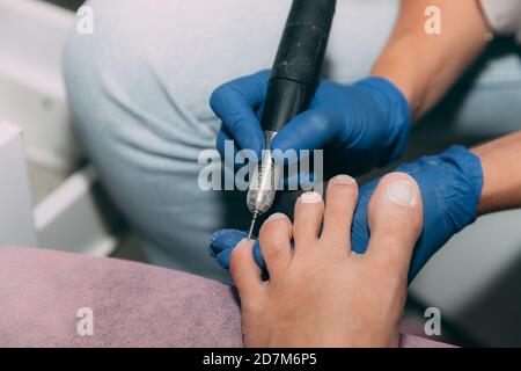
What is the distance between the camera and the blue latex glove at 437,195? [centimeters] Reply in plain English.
Maybe 45 centimeters.
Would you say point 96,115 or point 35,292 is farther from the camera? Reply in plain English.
Point 96,115 is further away.
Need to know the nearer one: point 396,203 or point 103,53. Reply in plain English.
I'd say point 396,203.
